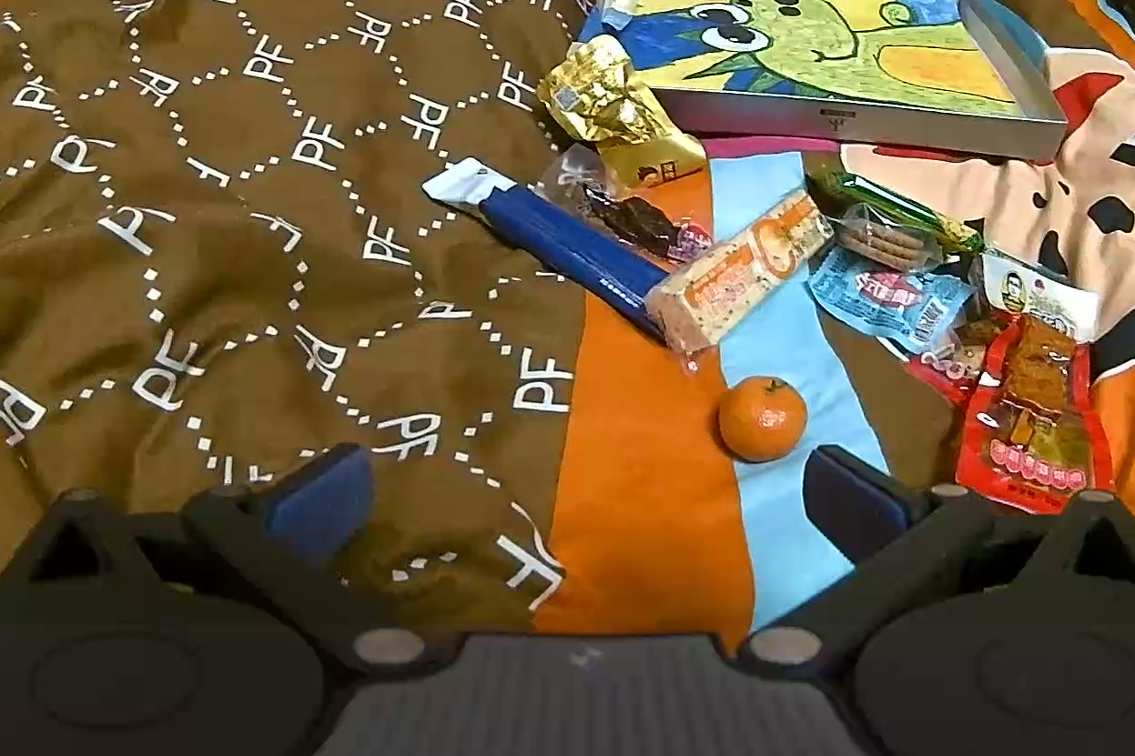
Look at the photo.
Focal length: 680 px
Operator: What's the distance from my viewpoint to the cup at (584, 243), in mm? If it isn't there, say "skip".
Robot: skip
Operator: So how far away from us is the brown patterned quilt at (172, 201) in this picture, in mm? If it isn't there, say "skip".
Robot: The camera is 242 mm from the brown patterned quilt at (172, 201).
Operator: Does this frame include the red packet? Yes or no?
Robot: Yes.
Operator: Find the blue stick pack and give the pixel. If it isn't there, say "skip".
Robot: (564, 238)
